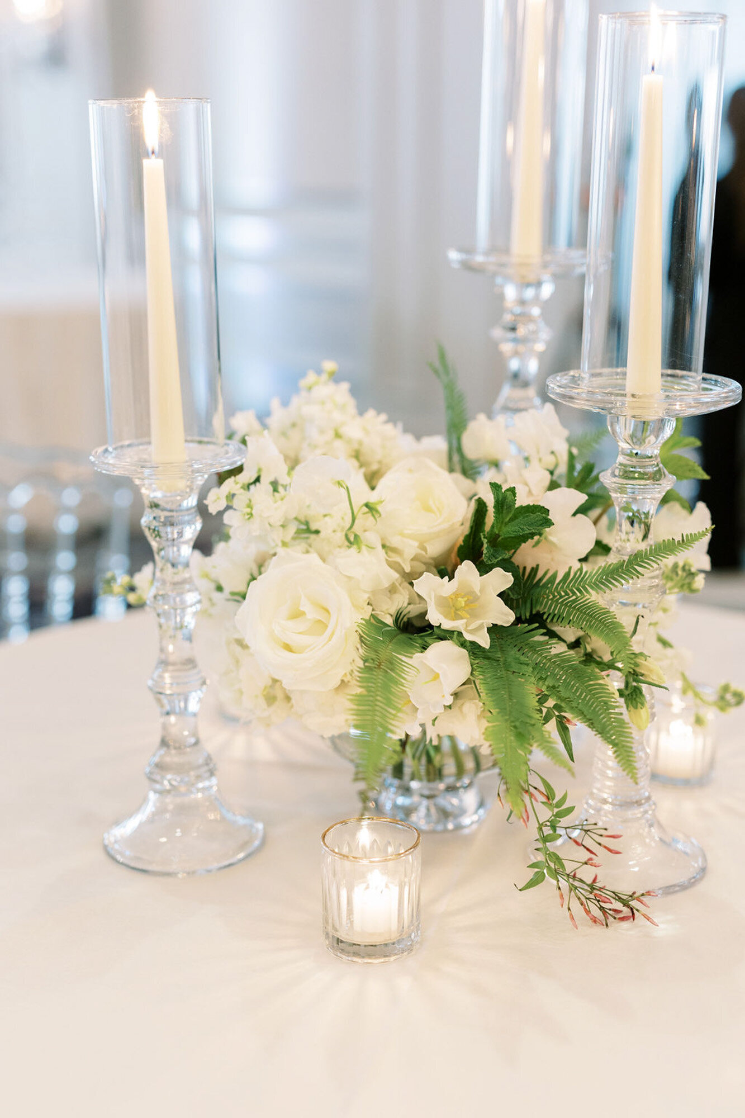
Prompt: For the spot at x=56, y=761 and the glass votive candle holder at x=370, y=889, whose distance to the camera is larger?
Response: the spot at x=56, y=761

Prompt: From where the camera sits, does the spot at x=267, y=772 lie nearer than the spot at x=139, y=243? (Y/N)
Response: N

Prompt: how far away is the spot at x=692, y=91 from the camera in this shot
Response: approximately 0.983 m

Prompt: Camera-to-clear glass candlestick holder at x=164, y=440 range?
Response: approximately 1.039 m

Prompt: What's the depth to the white taper candle at x=646, y=242?
Response: approximately 0.992 m

Prompt: What is the true 3D distance from the glass votive candle holder at x=370, y=889 to the clear glass candlestick holder at x=164, y=440?
Response: approximately 0.284 m

